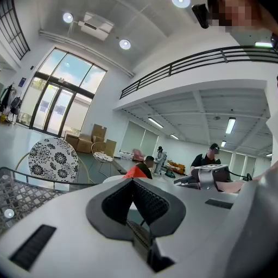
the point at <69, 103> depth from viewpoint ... 2.78 metres
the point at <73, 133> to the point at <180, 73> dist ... 3.78 metres
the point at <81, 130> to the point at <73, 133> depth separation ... 0.69 metres
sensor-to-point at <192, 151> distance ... 5.36 metres
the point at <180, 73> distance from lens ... 1.52 metres
